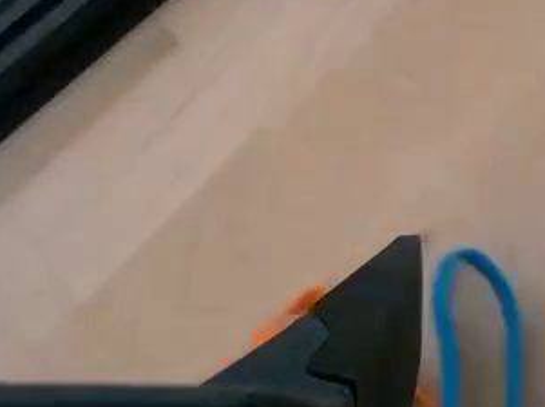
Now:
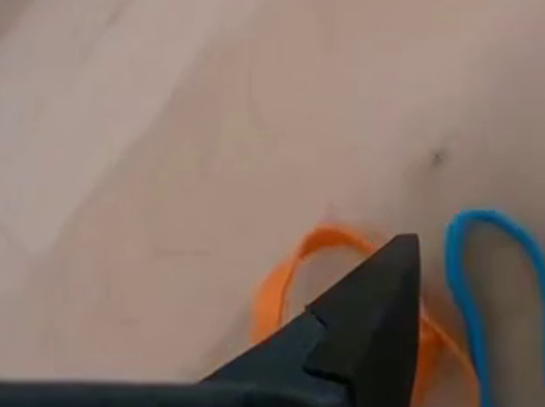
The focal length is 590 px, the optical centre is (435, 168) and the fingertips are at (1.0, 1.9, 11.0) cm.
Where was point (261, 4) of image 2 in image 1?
[298, 104]
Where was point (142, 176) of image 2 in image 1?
[180, 238]
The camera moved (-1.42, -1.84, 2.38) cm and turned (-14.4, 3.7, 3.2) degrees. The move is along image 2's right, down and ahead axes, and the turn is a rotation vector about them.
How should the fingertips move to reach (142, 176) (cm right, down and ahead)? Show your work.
Match in image 1: (180, 238)
Lens distortion: small
Without the rotation = (180, 238) rotated by (14.4, -3.7, -3.2) degrees = (134, 105)
Parallax in y = 105 - 176 = -71 px
Pixels from centre = 105 - 168 = -63 px
Depth = (focal length * move down - pixels from centre * move ahead) / parallax = (590 * (-1.84) - (-63) * 2.38) / (-71) = (-1085.6 - (-149.94)) / (-71) = -935.66 / (-71) = 13.2 cm
Right of the camera = (x - centre x) * depth / focal length = (142 - 435) * 13.2 / 590 = -6.6 cm
Down from the camera = (y - centre y) * depth / focal length = (176 - 168) * 13.2 / 590 = 0.2 cm
From the fingertips = (right, down, depth) - fingertips = (-6.6, 0.2, 13.2) - (1.0, 1.9, 11.0) = (-7.6, -1.7, 2.2) cm
Between the fingers? no
